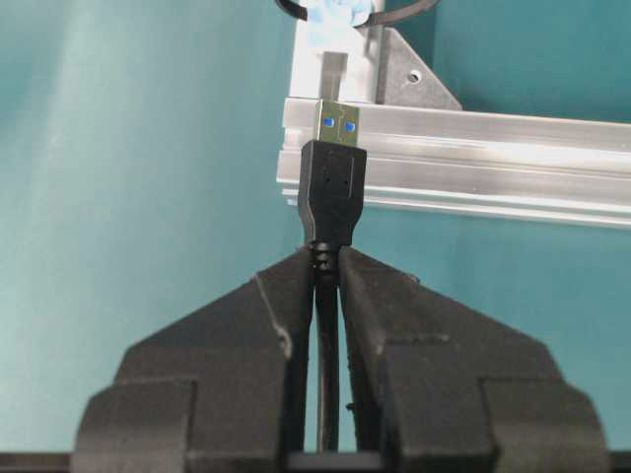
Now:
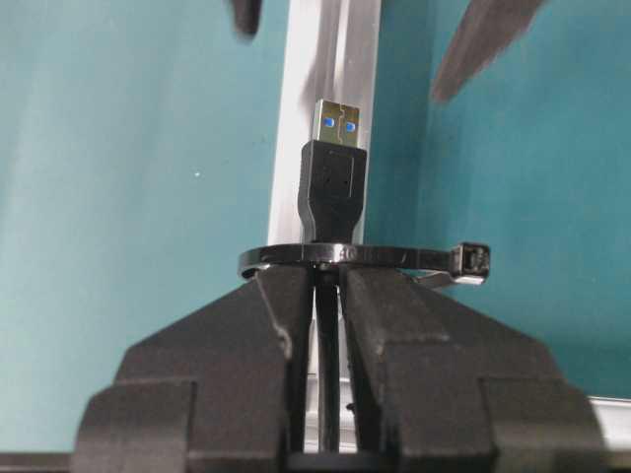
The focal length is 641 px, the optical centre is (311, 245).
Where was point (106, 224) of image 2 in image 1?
[156, 14]
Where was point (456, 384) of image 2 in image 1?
on the gripper
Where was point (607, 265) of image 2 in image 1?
[607, 42]
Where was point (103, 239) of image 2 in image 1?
[153, 27]
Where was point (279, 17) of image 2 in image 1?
out of view
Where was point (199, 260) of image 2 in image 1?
[236, 42]
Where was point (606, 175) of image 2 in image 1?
out of view
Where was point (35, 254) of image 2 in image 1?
[95, 40]
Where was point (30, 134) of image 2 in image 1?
out of view
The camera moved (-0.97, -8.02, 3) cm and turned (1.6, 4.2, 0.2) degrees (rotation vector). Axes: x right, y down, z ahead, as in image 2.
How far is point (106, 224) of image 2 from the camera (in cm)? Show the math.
In image 1: (156, 14)
Lens distortion: small
Without the rotation = (156, 14) rotated by (-1.6, -4.2, -0.2) degrees = (106, 30)
Disparity in y = 30 - 224 = -194 px
Pixels from centre = 30 - 245 = -215 px
Depth = (focal length · move down - pixels from centre · move ahead) / disparity = (641 · (-8.02) - (-215) · 3) / (-194) = (-5140.82 - (-645)) / (-194) = -4495.82 / (-194) = 23.2 cm
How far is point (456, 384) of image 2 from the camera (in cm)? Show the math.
In image 1: it moves with the camera, so can't triangulate
Depth by eye ≈ 7.5 cm
